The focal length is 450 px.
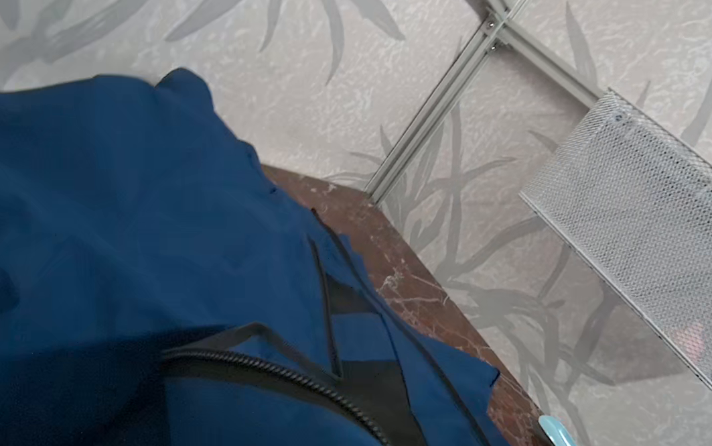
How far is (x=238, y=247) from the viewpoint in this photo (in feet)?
1.159

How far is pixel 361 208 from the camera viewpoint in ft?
2.593

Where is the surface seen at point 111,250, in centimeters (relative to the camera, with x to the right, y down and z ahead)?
(-13.0, 1.5, 25.5)

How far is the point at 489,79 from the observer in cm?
82.4

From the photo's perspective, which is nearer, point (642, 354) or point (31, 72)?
point (31, 72)

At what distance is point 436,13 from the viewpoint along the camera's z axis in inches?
29.31

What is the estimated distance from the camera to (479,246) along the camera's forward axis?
806mm

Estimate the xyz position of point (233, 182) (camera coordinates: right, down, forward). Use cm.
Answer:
(-10.2, -3.0, 40.0)

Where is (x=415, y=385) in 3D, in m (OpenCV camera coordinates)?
(0.052, 0.130, 0.371)

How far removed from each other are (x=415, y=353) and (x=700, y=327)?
421mm

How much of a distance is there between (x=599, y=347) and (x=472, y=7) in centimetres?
56.3

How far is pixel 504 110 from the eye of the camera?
0.802 m

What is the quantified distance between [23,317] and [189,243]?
0.120 metres

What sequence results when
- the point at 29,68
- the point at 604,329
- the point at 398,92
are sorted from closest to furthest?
the point at 29,68
the point at 604,329
the point at 398,92

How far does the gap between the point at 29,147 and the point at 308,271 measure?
0.688 feet

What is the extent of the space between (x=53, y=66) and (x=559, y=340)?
29.29 inches

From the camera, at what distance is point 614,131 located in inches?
25.76

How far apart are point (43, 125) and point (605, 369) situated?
736mm

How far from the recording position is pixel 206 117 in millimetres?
428

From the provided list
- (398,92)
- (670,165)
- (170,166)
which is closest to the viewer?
(170,166)

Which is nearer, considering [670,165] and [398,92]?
[670,165]

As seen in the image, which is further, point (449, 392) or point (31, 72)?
point (31, 72)

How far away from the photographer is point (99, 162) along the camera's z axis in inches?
12.37
